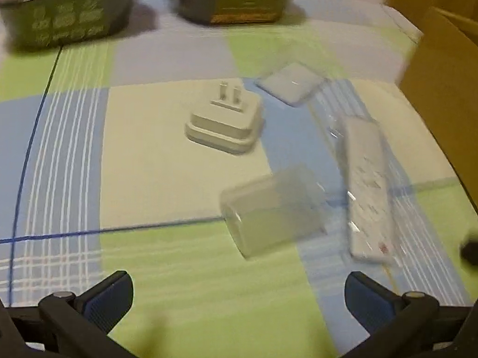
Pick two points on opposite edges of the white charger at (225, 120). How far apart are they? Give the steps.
True span ≈ 5.8 cm
Edge pixels: (216, 148), (237, 86)
Span in pixels = √((237 − 216)² + (148 − 86)²) = 65 px
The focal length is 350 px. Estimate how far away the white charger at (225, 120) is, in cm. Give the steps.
Distance = focal length × true span / span in pixels = 350 × 5.8 / 65 = 31.2 cm
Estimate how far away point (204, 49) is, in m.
0.399
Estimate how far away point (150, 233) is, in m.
0.247
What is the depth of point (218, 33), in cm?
42.8
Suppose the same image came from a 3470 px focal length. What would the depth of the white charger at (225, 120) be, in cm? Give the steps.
Distance = focal length × true span / span in pixels = 3470 × 5.8 / 65 = 309.6 cm
